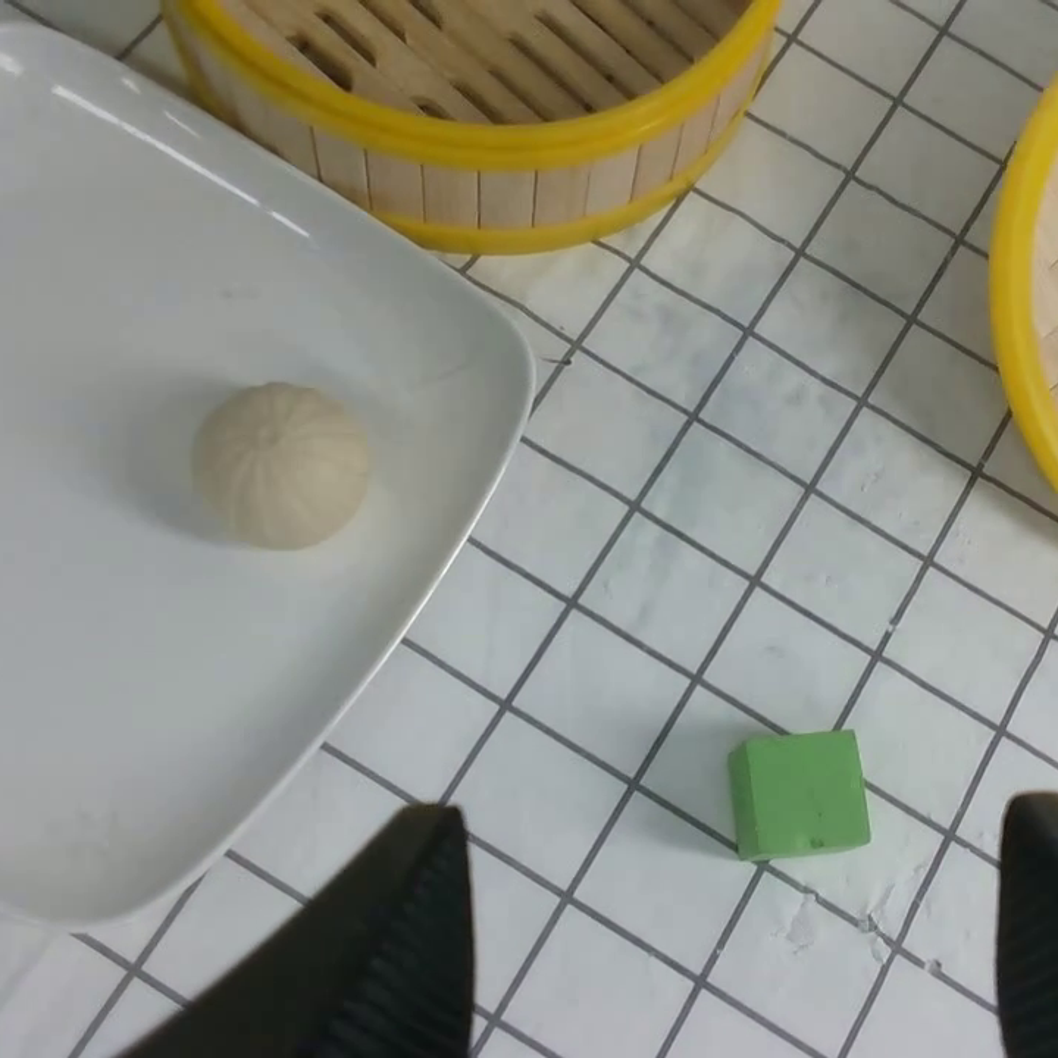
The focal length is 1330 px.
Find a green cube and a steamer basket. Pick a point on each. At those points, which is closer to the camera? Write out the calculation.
Green cube: pixel (797, 781), depth ≈ 39.3 cm
Steamer basket: pixel (515, 119), depth ≈ 46.3 cm
Comparison: 39.3 < 46.3
Closer: green cube
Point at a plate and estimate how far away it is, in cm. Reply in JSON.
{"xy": [33, 678], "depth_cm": 40.4}
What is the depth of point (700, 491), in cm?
45.9
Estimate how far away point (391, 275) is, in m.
0.451
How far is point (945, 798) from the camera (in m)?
0.435
